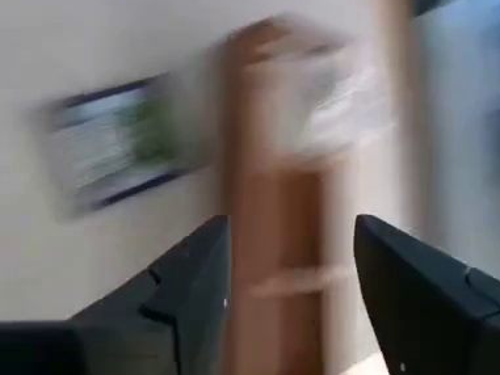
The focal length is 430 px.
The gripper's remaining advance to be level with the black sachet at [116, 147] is 14.1 cm.
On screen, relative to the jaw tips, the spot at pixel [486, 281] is lower.
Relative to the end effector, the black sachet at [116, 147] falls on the left.
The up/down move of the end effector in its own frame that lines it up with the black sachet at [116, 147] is 2.5 cm down.
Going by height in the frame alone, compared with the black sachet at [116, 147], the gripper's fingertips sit lower.
